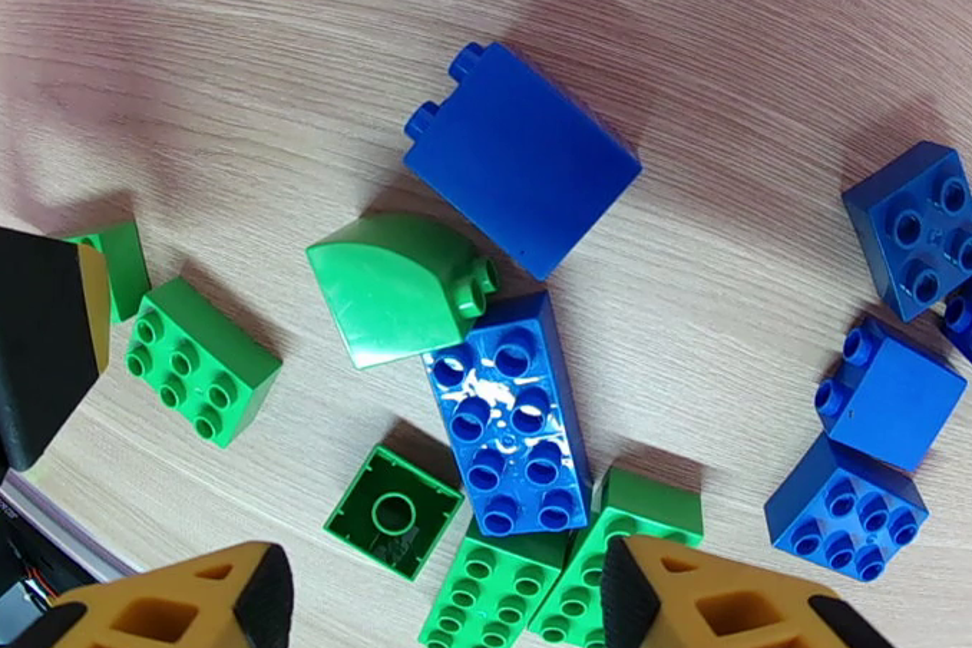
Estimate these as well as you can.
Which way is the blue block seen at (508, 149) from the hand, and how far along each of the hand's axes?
Right by 1.2cm / up by 5.3cm / forward by 5.7cm
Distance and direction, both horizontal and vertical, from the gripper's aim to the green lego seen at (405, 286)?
Left by 0.9cm / up by 2.2cm
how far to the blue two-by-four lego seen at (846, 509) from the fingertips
11.8cm
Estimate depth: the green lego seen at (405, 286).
13.2cm
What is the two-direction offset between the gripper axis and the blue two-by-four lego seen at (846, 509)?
Right by 11.1cm / down by 3.1cm
